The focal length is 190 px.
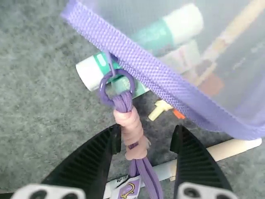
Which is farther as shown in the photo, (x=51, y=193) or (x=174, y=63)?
(x=174, y=63)

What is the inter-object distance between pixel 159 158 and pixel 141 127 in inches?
1.58

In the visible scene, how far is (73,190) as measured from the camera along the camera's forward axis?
0.239 ft

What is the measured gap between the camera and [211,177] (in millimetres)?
84

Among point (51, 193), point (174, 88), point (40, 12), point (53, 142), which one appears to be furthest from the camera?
point (53, 142)

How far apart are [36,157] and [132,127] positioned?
0.257 ft

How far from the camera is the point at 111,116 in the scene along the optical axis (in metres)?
0.142

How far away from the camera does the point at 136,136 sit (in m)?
0.129

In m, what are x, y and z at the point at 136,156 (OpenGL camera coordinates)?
(0.000, -0.039, -0.130)

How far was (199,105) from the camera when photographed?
9.4cm

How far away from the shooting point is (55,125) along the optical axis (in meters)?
0.138

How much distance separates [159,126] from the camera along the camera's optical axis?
0.149 m

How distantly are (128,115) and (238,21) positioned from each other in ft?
0.338

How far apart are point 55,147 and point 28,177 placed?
0.033 meters

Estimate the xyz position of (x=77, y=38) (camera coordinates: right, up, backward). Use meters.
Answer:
(-0.040, 0.041, -0.127)

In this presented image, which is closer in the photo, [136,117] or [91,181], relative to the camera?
[91,181]

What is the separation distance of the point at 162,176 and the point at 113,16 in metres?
0.128

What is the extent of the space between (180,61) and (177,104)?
0.032 meters

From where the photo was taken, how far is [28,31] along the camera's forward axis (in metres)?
0.122

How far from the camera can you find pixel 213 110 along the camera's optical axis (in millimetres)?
95

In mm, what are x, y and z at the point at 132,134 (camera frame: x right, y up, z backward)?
(-3, -24, -129)

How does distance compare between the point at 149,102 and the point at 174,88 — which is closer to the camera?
the point at 174,88

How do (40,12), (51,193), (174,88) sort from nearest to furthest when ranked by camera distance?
(51,193), (174,88), (40,12)
